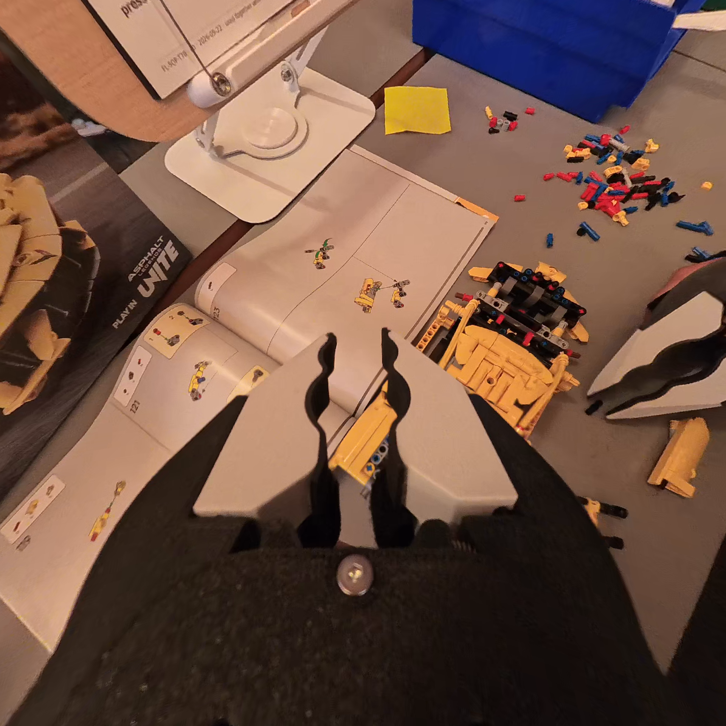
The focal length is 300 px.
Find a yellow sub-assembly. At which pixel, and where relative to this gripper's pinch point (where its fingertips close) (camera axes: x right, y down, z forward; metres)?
(363, 436), offset (0.000, 0.067, 0.067)

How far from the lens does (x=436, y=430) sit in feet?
0.27

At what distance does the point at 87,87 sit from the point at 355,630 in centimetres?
28.0

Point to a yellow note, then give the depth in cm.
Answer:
(416, 110), 37.0 cm

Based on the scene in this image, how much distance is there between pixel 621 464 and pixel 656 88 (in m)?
0.46

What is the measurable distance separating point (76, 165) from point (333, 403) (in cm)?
24.1

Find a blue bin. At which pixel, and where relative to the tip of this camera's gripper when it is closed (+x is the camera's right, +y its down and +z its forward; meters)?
(550,51), offset (0.203, -0.324, 0.178)

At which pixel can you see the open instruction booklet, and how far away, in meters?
(275, 275), 0.287 meters

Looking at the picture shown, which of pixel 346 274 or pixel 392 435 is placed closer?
pixel 392 435

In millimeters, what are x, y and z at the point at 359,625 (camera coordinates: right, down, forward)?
(-1, 38, 44)

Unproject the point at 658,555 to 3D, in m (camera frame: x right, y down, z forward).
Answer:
(0.226, 0.147, 0.233)

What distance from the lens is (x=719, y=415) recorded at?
26.1cm

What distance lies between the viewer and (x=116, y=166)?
0.40 m

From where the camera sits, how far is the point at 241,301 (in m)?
0.27

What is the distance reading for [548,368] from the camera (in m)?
0.23

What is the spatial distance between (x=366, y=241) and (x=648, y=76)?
31.8 cm

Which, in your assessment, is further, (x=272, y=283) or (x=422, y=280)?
(x=422, y=280)

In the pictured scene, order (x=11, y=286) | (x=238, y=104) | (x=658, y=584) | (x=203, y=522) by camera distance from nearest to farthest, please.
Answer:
(x=203, y=522), (x=11, y=286), (x=658, y=584), (x=238, y=104)

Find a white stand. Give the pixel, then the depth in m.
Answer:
[271,157], 0.349 m

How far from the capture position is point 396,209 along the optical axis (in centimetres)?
33.1

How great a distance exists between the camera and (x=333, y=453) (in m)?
0.23

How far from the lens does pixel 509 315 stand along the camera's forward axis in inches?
10.63
